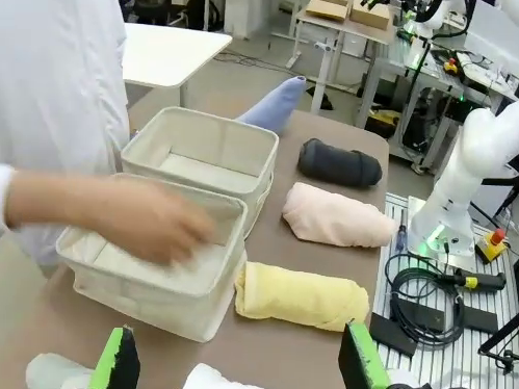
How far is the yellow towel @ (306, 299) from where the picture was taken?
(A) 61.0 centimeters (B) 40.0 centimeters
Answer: A
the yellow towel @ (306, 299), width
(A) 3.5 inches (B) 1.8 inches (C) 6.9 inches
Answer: A
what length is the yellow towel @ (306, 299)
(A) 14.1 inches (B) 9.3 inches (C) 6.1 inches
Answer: B
